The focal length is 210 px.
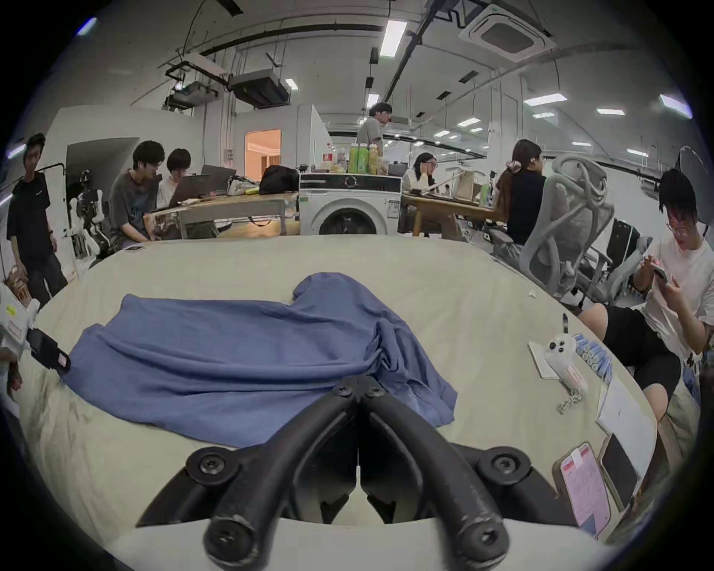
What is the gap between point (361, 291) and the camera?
399 millimetres

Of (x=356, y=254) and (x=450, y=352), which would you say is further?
(x=356, y=254)

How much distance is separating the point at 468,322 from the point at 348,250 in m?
0.458

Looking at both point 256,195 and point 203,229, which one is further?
point 203,229

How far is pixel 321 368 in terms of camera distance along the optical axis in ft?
0.756

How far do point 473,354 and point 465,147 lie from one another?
8.827m

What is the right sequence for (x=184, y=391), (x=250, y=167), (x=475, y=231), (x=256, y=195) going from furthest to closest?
(x=250, y=167) > (x=475, y=231) > (x=256, y=195) > (x=184, y=391)

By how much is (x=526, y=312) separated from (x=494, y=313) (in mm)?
109

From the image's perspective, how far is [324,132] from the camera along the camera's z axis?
6013 mm

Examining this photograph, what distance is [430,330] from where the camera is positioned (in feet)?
1.125

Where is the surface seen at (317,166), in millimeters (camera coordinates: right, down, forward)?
(-249, -755, 1191)

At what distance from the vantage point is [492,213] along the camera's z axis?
1123mm

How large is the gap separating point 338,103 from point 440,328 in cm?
824.3

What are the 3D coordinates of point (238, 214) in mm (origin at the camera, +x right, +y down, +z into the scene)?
(-680, -410, 1045)

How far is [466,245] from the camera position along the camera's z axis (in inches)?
36.22

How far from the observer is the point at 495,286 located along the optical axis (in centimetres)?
51.3

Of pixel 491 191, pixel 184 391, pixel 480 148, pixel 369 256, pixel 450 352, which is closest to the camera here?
pixel 184 391

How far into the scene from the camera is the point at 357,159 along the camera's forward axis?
1.034m

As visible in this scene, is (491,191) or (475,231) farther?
(475,231)

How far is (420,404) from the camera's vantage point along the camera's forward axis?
206 mm

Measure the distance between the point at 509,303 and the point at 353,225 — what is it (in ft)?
3.207

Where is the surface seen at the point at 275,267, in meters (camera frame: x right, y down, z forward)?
(-0.224, -0.051, 0.550)

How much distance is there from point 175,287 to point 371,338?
50.8 cm
